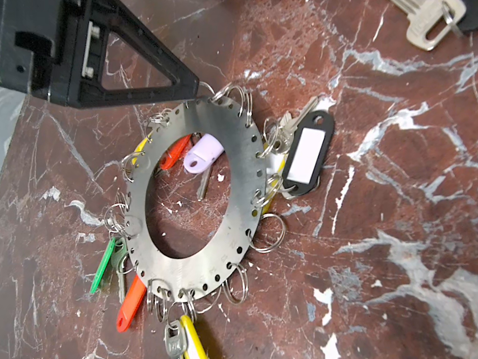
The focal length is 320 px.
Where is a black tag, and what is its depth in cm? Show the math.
Position in the image: (314, 132)
Edges: (294, 195), (320, 110)
Apparent size = √((320 − 294)² + (195 − 110)²) = 89 px
True size ≈ 4.9 cm
Depth = focal length × true size / apparent size = 320 × 4.9 / 89 = 17.6 cm
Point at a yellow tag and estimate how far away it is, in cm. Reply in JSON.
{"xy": [195, 357], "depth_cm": 18.9}
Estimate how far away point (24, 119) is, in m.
0.486
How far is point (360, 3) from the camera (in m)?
0.185
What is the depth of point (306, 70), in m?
0.198
